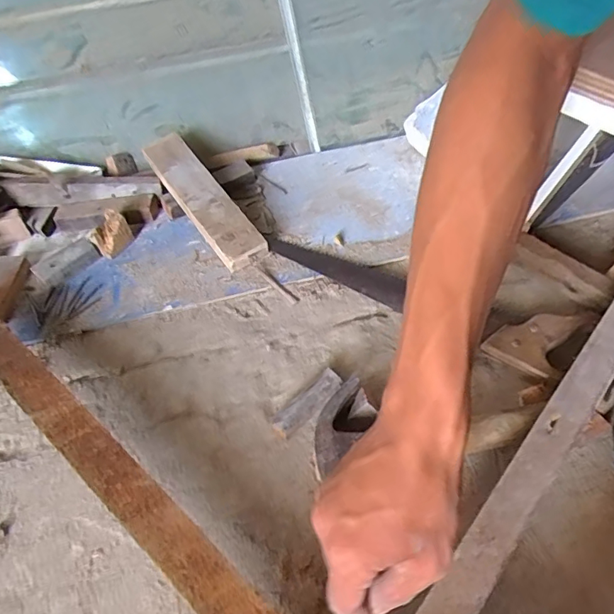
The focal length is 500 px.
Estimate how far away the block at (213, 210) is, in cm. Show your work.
Opposite edges: (156, 140), (252, 261)
Actual span ≈ 18.3 cm
Span in pixels = √((252 − 156)² + (261 − 140)²) = 154 px
Depth = focal length × actual span / span in pixels = 500 × 18.3 / 154 = 59.4 cm
